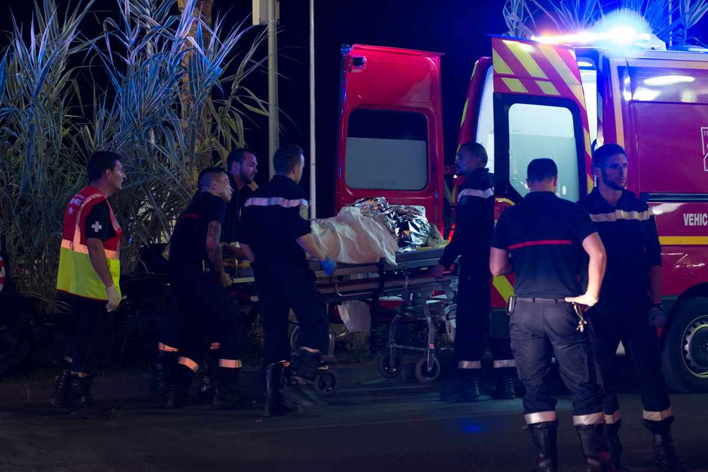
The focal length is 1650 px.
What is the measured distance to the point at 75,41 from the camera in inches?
725

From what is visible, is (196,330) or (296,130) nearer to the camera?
(196,330)

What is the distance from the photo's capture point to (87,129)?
16328mm

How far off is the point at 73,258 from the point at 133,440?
179cm

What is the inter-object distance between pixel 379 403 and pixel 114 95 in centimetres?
646

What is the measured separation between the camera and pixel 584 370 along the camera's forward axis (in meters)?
8.34

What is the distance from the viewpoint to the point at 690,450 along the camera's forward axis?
9656 mm

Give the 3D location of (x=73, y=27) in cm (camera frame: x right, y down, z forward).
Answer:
(-277, -205, 1627)

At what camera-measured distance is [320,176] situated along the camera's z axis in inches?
1831

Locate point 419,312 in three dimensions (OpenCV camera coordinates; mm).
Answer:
(570, 671, 14430)

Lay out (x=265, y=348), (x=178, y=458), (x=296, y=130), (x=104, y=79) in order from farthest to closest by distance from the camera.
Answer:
(x=296, y=130), (x=104, y=79), (x=265, y=348), (x=178, y=458)

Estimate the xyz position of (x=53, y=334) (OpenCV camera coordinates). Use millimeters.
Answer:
(-2638, 866, 14508)

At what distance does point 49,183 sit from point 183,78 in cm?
359

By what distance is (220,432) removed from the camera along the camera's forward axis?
35.3 ft

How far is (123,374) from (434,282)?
2735mm

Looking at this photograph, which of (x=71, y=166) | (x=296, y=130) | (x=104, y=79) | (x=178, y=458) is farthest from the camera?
(x=296, y=130)

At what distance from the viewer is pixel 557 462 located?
29.3 feet

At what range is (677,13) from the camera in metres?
23.9

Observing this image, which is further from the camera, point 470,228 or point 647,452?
point 470,228

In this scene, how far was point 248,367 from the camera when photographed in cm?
1452

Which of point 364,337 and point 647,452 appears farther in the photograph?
point 364,337

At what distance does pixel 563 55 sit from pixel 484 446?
4233mm

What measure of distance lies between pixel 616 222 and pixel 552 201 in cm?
95
